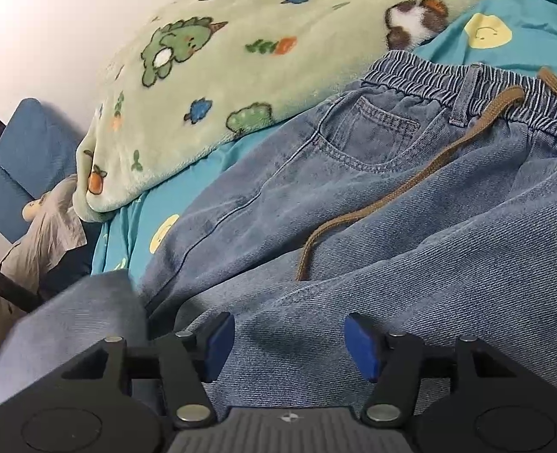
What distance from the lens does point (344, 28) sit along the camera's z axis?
14.14 inches

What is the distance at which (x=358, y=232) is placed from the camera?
18.9 centimetres

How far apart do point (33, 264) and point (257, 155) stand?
899 mm

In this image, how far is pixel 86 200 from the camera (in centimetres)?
59.2

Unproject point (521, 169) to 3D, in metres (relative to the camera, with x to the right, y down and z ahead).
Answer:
(0.149, -0.038, 0.157)

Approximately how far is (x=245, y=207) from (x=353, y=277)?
0.154m

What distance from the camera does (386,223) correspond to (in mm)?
181

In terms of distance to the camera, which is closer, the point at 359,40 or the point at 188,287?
the point at 188,287

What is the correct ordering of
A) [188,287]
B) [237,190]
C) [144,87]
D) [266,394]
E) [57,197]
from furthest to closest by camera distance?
[57,197] > [144,87] > [237,190] > [188,287] > [266,394]

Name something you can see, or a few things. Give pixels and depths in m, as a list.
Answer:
- green fleece blanket (247,53): 0.448 m
- brown drawstring (412,181): 0.195 m
- grey garment (43,236): 0.773 m

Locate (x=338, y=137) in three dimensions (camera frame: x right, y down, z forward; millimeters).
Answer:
(52, -77, 272)

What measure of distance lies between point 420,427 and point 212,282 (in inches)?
8.56

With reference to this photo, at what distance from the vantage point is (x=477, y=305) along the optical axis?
0.114 m

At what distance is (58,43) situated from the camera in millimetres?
805

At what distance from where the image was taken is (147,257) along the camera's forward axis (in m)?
0.414

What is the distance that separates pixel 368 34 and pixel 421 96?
0.598ft

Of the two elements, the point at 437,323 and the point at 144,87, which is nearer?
the point at 437,323

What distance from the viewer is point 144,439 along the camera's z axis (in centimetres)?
4.5
